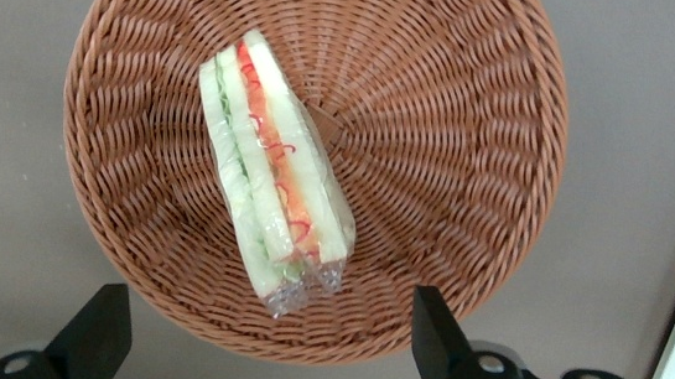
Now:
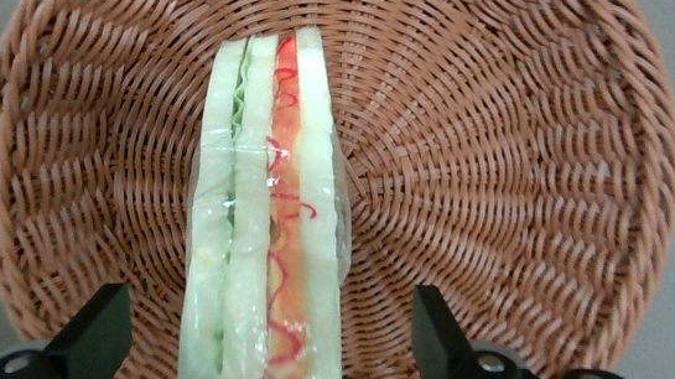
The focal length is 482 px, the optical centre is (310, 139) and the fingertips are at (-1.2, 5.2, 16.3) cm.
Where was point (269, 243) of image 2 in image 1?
[273, 178]
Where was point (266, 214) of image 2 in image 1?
[265, 162]
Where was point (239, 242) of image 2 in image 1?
[252, 183]
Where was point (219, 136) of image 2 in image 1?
[220, 127]
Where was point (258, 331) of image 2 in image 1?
[278, 225]
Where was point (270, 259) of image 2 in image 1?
[277, 187]
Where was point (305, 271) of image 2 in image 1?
[297, 183]
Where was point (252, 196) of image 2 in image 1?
[252, 154]
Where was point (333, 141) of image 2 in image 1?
[292, 100]
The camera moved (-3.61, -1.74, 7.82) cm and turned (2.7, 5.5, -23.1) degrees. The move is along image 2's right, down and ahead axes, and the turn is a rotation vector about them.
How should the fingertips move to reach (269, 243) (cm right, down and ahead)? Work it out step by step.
In image 1: (273, 178)
Lens distortion: small
With the camera's turn undone = (273, 178) rotated by (-2.7, -5.5, 23.1) degrees = (210, 174)
Shift in y = 174 − 243 = -69 px
Pixels from centre = 174 − 139 = 35 px
Depth = (focal length × move down − pixels from centre × move ahead) ÷ shift = (482 × (-1.74) − 35 × 7.82) ÷ (-69) = (-838.68 − 273.7) ÷ (-69) = -1112.38 ÷ (-69) = 16.1 cm
Right of the camera = (x − centre x) × depth ÷ focal length = (269 − 310) × 16.1 ÷ 482 = -1.4 cm
Down from the camera = (y − centre y) × depth ÷ focal length = (243 − 139) × 16.1 ÷ 482 = 3.5 cm
From the fingertips = (right, down, depth) − fingertips = (-1.4, 3.5, 16.1) − (-1.2, 5.2, 16.3) = (-0.2, -1.7, -0.2) cm
Would the fingertips close on that exact spot? maybe
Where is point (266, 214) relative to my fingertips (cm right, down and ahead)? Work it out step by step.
In image 1: (265, 162)
Lens distortion: small
With the camera's turn undone = (265, 162) rotated by (-2.7, -5.5, 23.1) degrees = (209, 156)
Shift in y = 156 − 214 = -58 px
Pixels from centre = 156 − 139 = 17 px
Depth = (focal length × move down − pixels from centre × move ahead) ÷ shift = (482 × (-1.74) − 17 × 7.82) ÷ (-58) = (-838.68 − 132.94) ÷ (-58) = -971.62 ÷ (-58) = 16.8 cm
Right of the camera = (x − centre x) × depth ÷ focal length = (266 − 310) × 16.8 ÷ 482 = -1.5 cm
Down from the camera = (y − centre y) × depth ÷ focal length = (214 − 139) × 16.8 ÷ 482 = 2.6 cm
From the fingertips = (right, down, depth) − fingertips = (-1.5, 2.6, 16.8) − (-1.2, 5.2, 16.3) = (-0.3, -2.6, 0.5) cm
Would the fingertips close on that exact spot? no
